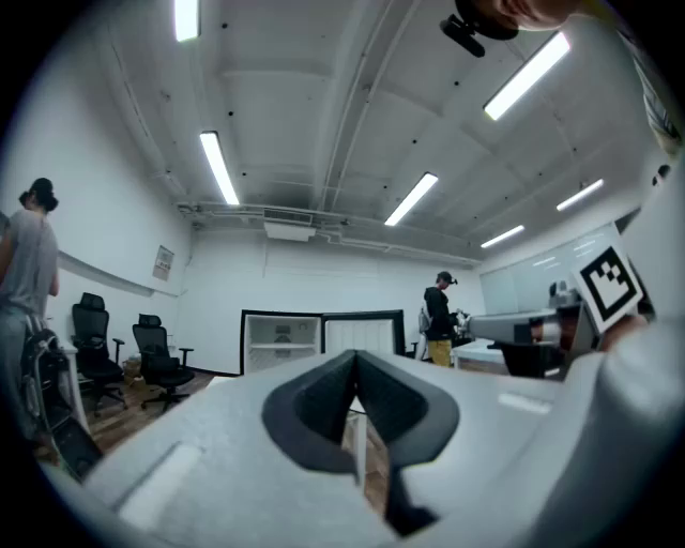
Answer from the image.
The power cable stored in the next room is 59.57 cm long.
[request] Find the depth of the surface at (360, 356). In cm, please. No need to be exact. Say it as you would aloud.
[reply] Ten centimetres
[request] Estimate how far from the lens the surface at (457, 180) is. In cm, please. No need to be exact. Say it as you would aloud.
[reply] Two hundred fifty-five centimetres
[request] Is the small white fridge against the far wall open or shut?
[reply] The fridge is open.
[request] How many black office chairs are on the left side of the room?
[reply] Two
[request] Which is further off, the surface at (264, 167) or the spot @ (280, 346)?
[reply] The surface at (264, 167)
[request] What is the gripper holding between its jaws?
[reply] Nothing
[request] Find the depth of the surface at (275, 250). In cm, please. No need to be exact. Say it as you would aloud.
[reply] Three hundred thirteen centimetres
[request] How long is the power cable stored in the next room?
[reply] 59.57 cm
